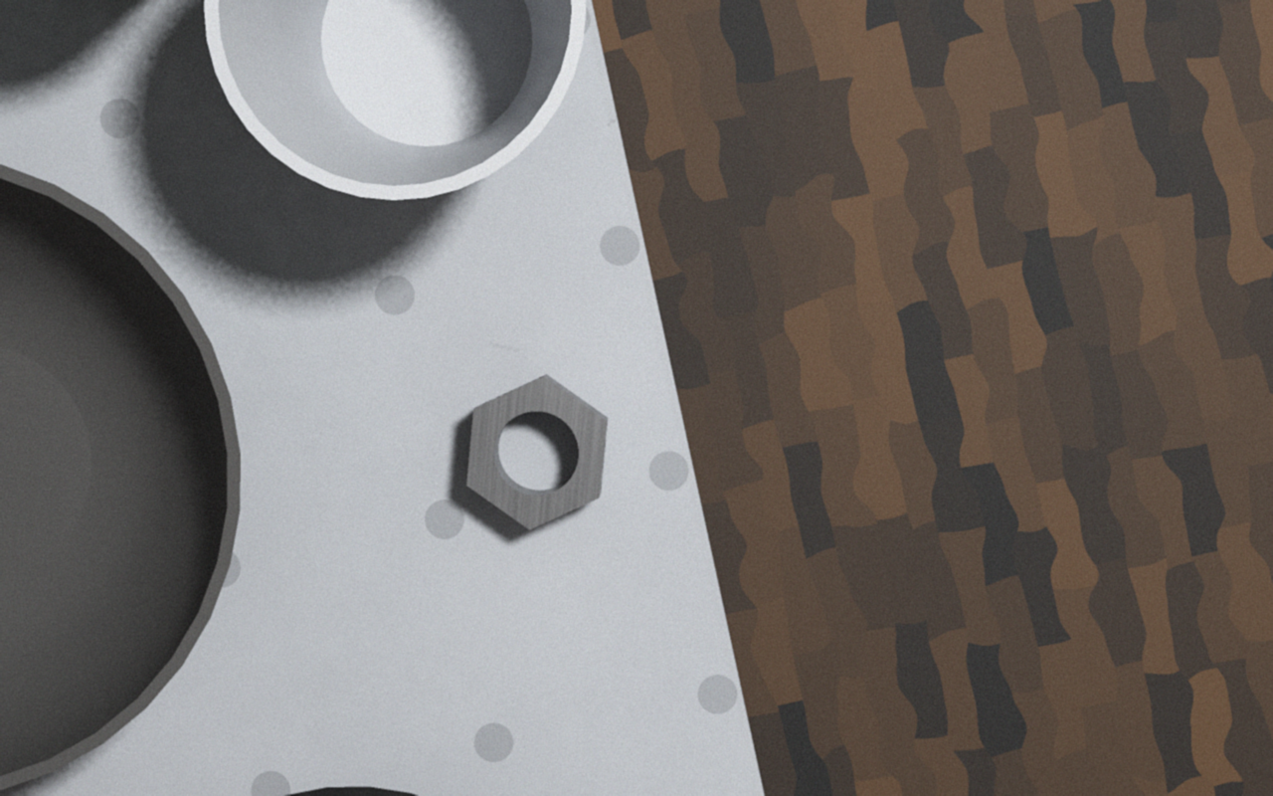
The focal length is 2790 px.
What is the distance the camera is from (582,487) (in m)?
0.670

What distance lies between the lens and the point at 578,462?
670 millimetres

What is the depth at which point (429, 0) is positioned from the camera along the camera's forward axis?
0.678 m

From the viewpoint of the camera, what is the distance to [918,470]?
1.457 m

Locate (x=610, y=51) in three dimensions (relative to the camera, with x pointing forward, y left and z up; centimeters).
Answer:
(144.9, 1.4, 18.0)

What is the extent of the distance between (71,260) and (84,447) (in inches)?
1.93

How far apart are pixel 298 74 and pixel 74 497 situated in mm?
120

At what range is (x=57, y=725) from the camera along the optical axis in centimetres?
65.4

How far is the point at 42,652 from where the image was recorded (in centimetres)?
67.7

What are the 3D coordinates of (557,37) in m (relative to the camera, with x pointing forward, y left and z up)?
(0.623, 0.018, 0.080)

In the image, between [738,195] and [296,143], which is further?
[738,195]

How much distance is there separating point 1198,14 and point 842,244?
219mm

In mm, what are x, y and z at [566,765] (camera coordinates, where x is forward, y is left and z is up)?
(690, 17, -91)

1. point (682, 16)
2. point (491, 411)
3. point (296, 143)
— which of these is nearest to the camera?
point (296, 143)

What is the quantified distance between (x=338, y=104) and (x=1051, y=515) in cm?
84.4

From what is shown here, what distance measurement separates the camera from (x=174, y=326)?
651 mm

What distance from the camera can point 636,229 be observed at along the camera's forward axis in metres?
0.685

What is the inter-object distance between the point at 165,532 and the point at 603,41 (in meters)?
0.812

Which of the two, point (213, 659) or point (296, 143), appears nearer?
point (296, 143)

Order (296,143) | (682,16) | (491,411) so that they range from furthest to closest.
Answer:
(682,16) > (491,411) > (296,143)

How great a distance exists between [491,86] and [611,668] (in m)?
0.146

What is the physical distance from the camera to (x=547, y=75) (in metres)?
0.625
